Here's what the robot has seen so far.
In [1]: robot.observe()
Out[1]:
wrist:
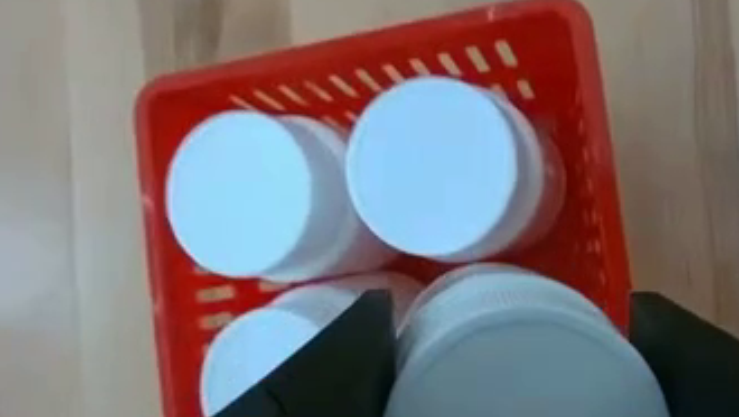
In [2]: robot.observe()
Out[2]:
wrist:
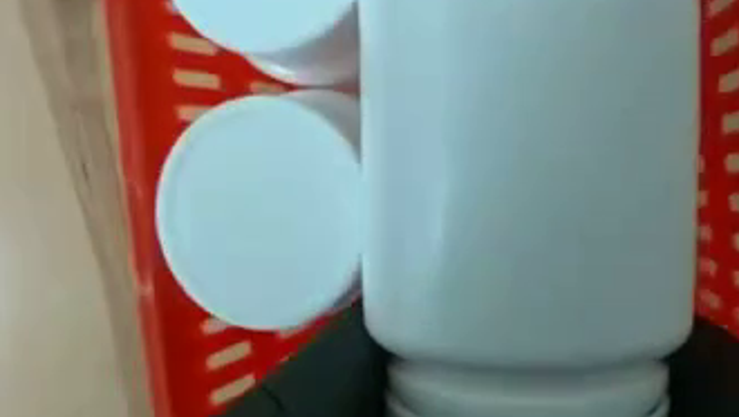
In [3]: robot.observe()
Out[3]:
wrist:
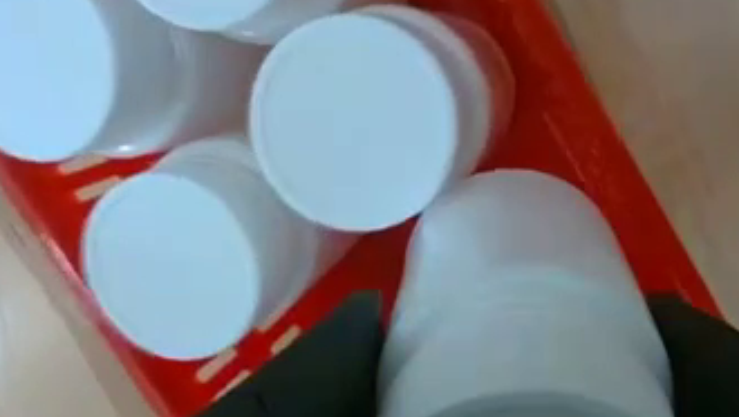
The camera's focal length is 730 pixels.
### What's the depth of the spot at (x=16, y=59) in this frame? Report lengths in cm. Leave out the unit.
14.1

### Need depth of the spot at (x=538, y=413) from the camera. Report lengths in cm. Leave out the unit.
6.8

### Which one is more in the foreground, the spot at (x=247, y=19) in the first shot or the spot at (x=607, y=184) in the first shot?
spot at (x=607, y=184) in the first shot

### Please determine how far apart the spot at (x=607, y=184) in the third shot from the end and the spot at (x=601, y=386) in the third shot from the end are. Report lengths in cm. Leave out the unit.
7.1

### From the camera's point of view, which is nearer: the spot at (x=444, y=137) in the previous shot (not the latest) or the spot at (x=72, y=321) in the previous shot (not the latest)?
spot at (x=444, y=137) in the previous shot (not the latest)

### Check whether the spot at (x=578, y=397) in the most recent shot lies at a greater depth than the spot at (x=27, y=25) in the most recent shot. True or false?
false

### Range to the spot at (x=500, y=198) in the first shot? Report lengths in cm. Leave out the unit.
15.0

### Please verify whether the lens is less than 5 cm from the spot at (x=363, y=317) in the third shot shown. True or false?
false

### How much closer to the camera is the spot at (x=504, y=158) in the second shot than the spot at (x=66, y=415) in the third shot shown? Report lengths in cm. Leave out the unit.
18.7

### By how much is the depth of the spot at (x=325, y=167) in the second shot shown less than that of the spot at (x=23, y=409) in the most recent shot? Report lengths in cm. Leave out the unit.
15.7

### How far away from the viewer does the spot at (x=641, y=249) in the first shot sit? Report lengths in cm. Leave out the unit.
21.1

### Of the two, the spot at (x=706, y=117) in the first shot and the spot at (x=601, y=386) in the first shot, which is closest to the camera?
spot at (x=601, y=386) in the first shot

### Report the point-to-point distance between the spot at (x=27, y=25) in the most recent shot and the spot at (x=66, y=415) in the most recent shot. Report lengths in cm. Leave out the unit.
17.5

